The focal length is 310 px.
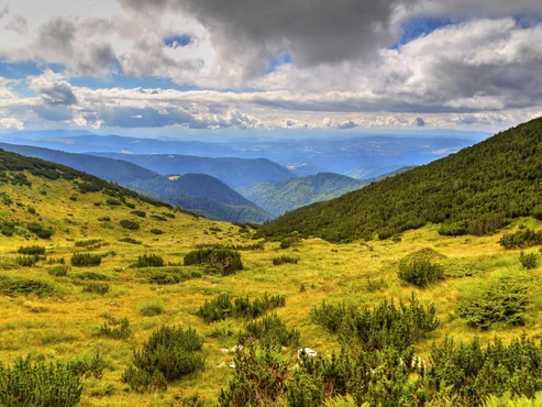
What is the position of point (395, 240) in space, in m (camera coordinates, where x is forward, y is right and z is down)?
(35.14, 13.99, 4.19)

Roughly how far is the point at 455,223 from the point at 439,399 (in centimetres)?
3406

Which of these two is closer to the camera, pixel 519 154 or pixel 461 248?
pixel 461 248

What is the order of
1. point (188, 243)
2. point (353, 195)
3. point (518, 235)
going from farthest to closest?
point (353, 195)
point (188, 243)
point (518, 235)

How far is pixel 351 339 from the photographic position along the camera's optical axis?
755 cm

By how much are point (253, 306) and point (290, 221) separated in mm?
59264

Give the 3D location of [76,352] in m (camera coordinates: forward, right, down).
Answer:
(8.37, -5.36, 4.10)

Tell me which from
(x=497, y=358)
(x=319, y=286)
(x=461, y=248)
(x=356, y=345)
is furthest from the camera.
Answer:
(x=461, y=248)

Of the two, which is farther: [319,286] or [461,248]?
[461,248]

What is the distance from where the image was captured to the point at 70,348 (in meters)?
8.60

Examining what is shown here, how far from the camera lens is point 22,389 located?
16.0 ft

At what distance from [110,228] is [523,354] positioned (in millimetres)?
61639

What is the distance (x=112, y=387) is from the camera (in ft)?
21.3

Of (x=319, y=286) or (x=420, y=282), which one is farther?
(x=319, y=286)

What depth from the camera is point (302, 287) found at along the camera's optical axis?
15533 millimetres

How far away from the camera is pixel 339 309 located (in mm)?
9652

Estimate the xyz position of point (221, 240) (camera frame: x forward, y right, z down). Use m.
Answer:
(55.76, -9.02, 6.72)

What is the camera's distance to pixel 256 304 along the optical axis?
12417 mm

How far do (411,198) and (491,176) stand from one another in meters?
11.1

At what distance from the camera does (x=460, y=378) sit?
4647mm

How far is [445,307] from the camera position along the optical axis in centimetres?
962

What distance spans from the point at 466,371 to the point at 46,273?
61.7 feet

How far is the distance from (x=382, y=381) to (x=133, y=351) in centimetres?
684
